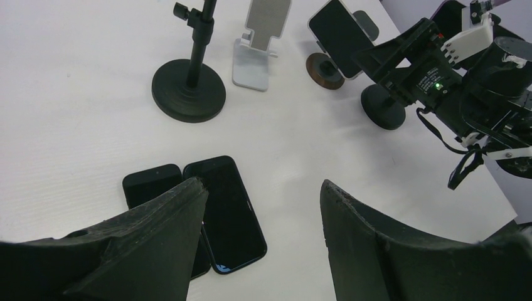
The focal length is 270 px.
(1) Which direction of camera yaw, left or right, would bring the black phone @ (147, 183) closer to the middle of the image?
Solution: left
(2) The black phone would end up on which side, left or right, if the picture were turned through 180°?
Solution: right
